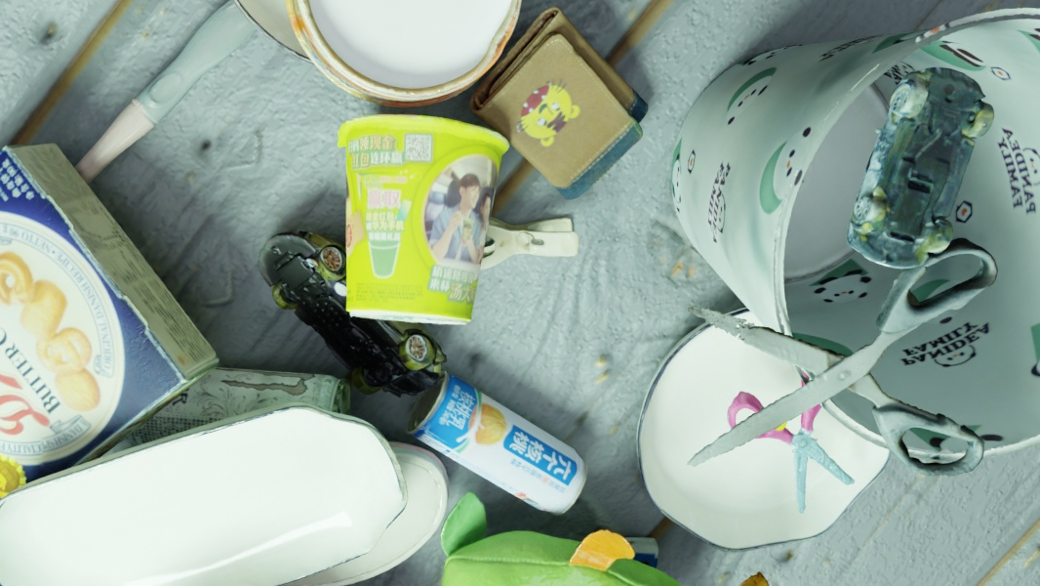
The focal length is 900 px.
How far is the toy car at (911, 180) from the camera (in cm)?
40.3
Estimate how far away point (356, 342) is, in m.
0.62
